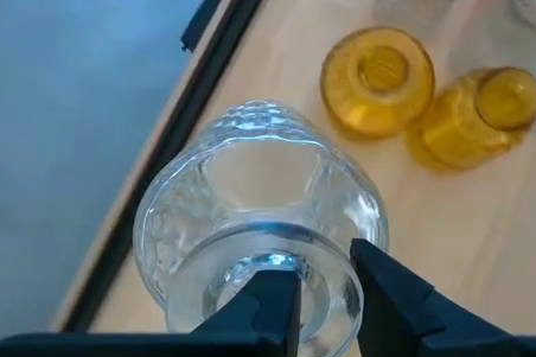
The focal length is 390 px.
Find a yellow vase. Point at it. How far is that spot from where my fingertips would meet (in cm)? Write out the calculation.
Where the fingertips would meet: at (322, 256), depth: about 11.0 cm
Yellow vase: at (376, 74), depth: about 22.2 cm
Forward = object depth - fingertip depth = 22.2 - 11.0 = 11.2 cm
Right of the fingertips: about 4.2 cm
Down from the fingertips: about -8.6 cm
Total distance = sqrt(forward^2 + right^2 + down^2) = sqrt(11.2^2 + 4.2^2 + (-8.6)^2) = 14.7 cm
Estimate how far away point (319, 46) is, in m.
0.363
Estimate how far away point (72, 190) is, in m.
1.265
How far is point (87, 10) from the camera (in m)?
1.289
